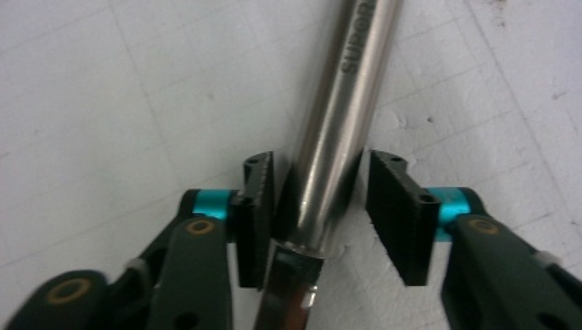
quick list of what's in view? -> A shiny metal handle, two black gripper fingers with teal parts, and a scuffed white surface.
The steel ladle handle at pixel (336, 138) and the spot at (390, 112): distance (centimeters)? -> 2.9 centimetres
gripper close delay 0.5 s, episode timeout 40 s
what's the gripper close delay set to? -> The gripper close delay is 0.5 s.
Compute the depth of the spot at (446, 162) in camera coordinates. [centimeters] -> 10.6 centimetres
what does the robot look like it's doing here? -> It seems to be lining up its gripper to grasp a metal handle.
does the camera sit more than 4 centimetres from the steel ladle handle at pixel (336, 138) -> Yes
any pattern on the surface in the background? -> Faint grid lines
